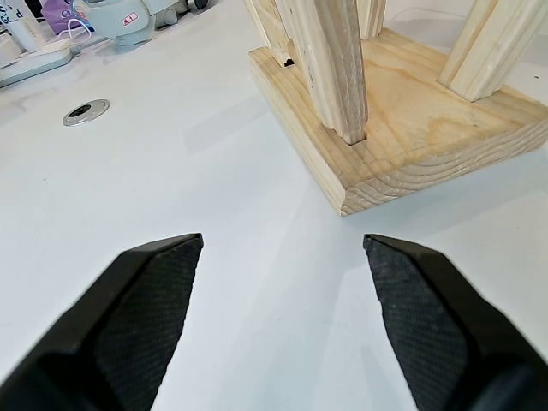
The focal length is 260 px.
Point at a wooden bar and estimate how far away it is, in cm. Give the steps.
Pixel: (501, 27)
Endpoints: (465, 28), (520, 57)
Apparent size = sqrt((520 - 465)^2 + (57 - 28)^2) = 62 px
Real size ≈ 3.5 cm
Depth = focal length * real size / apparent size = 260 * 3.5 / 62 = 14.7 cm
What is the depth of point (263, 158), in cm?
20.8
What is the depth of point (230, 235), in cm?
16.5
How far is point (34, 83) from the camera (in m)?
0.480
